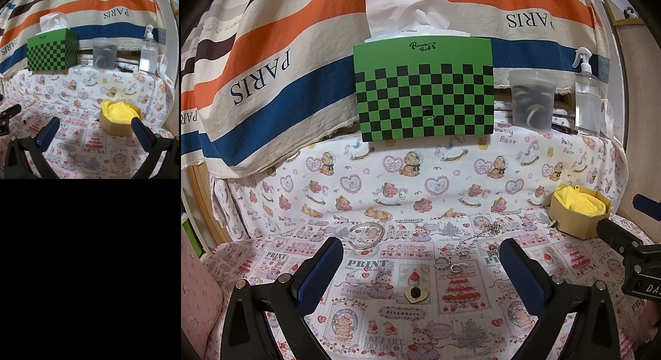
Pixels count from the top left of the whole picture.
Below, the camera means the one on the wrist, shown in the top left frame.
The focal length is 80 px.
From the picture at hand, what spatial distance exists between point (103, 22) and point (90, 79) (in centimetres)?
25.8

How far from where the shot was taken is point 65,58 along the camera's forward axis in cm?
24.0

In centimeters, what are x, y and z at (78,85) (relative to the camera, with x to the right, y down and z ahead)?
(-3.7, -1.3, 28.0)

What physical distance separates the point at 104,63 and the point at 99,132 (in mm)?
208

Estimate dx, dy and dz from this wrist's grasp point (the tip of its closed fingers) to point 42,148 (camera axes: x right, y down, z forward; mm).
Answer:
(-55, 12, -72)

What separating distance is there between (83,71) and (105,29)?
0.214m

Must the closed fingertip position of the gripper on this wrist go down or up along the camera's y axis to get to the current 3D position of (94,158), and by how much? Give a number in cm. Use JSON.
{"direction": "down", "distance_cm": 9.9}

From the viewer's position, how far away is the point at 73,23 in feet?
0.905

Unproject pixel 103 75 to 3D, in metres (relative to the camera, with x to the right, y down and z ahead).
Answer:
(0.044, -0.044, 0.253)

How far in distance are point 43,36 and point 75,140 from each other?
1.053 feet

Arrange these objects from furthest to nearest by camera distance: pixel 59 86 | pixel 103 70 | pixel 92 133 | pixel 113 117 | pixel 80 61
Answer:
pixel 80 61 → pixel 59 86 → pixel 103 70 → pixel 113 117 → pixel 92 133

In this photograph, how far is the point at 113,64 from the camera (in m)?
0.271

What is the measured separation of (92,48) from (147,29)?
0.250 metres

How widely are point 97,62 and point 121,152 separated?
0.264 metres

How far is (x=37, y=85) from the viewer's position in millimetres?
307

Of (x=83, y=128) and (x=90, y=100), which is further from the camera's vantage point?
(x=90, y=100)

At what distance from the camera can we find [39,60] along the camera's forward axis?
0.805 feet

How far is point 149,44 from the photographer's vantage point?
0.221m

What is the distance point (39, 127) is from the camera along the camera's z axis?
0.653ft

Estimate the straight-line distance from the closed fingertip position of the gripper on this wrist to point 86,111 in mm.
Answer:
166

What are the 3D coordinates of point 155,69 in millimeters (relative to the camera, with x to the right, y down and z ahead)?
(247, -81, 240)

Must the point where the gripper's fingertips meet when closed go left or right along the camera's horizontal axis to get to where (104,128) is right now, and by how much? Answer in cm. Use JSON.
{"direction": "right", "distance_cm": 2.9}

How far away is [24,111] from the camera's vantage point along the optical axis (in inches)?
9.65

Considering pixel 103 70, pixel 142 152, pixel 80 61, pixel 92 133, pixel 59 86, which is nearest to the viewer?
pixel 142 152

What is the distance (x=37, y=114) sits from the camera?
0.249 meters

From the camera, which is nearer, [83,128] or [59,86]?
[83,128]

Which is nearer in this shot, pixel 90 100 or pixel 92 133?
pixel 92 133
